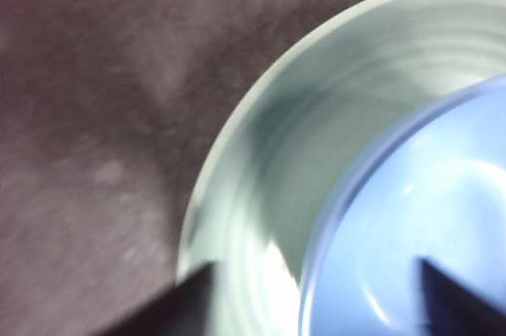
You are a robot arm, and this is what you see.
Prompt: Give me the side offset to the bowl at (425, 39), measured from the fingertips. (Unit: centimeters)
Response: Roughly 3.6 centimeters right for the bowl at (425, 39).

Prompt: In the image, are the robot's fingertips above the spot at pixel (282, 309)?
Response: Yes.

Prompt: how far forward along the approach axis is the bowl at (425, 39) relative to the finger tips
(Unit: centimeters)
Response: That'd be 5.6 centimeters.

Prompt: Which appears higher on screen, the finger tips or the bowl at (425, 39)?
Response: The bowl at (425, 39) is higher in the picture.

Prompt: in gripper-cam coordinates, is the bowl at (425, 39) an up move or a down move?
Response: That's a move up.

